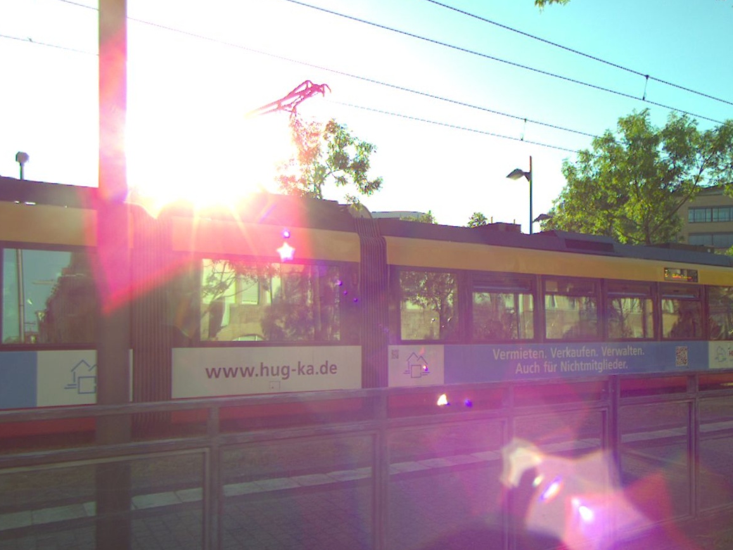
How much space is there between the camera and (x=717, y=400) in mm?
11648

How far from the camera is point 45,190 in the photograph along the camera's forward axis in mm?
8035

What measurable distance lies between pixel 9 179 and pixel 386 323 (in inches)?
220

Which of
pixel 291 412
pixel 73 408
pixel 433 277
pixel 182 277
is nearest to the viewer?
pixel 73 408

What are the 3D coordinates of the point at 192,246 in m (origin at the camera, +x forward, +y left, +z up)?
(8.74, 2.42, 0.38)

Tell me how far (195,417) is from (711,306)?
1197cm

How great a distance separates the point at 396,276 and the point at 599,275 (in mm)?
4905

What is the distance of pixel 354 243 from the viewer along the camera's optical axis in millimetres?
9956

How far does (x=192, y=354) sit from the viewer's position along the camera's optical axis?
8.48 meters

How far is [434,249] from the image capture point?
10751mm

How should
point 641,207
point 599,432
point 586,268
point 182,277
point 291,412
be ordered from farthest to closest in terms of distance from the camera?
1. point 641,207
2. point 586,268
3. point 291,412
4. point 182,277
5. point 599,432

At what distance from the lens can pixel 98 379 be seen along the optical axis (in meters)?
7.86

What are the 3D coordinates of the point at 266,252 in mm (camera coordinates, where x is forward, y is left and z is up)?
(9092, 1452, 309)

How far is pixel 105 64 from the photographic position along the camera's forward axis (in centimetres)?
226

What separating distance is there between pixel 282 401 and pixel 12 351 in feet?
11.7

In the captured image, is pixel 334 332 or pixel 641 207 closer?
pixel 334 332

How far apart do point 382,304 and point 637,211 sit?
15.4m

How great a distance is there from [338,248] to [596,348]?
6152mm

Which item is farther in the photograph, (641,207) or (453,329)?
(641,207)

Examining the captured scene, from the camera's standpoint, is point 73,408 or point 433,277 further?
point 433,277

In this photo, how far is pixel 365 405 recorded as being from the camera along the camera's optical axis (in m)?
10.8

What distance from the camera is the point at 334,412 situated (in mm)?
9930

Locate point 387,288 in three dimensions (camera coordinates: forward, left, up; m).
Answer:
(10.27, -0.35, -0.22)
